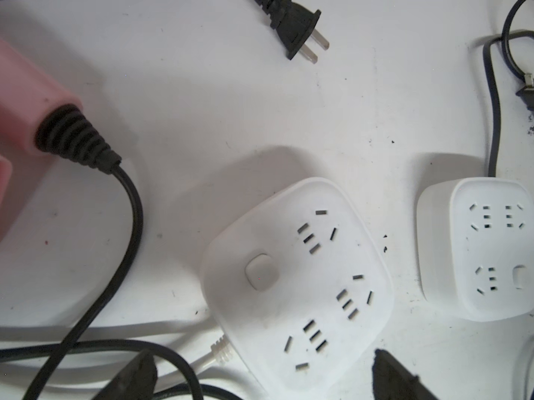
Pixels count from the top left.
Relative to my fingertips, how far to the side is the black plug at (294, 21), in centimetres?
2.1 cm to the right.
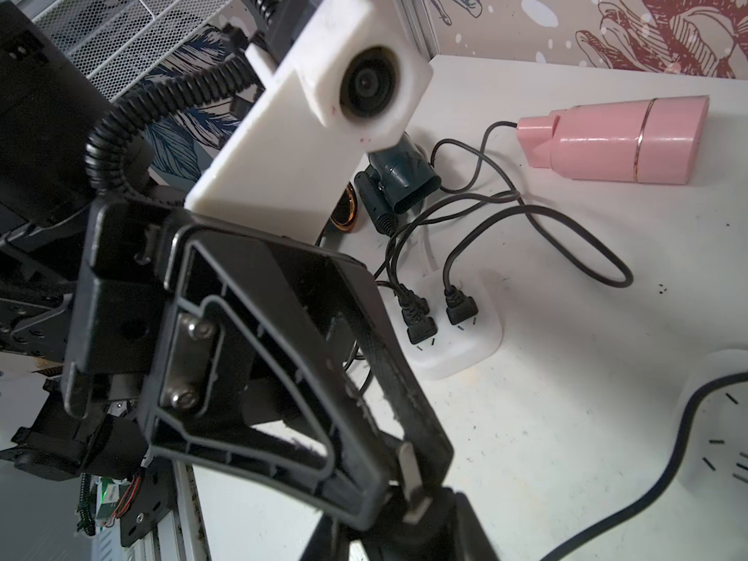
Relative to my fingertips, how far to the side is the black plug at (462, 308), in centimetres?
5.5 cm to the right.
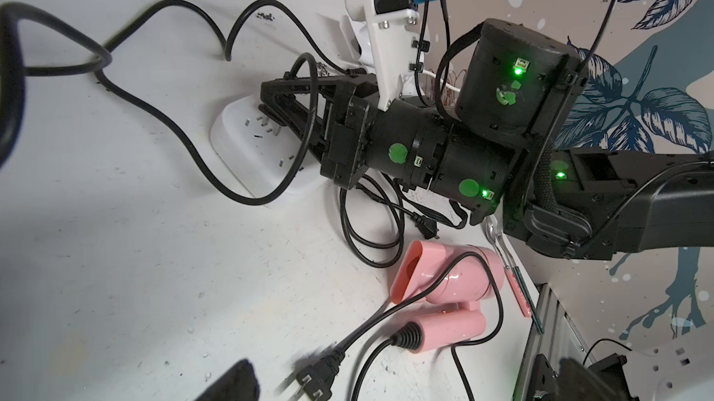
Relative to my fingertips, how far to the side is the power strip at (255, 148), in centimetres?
12.4 cm to the left.
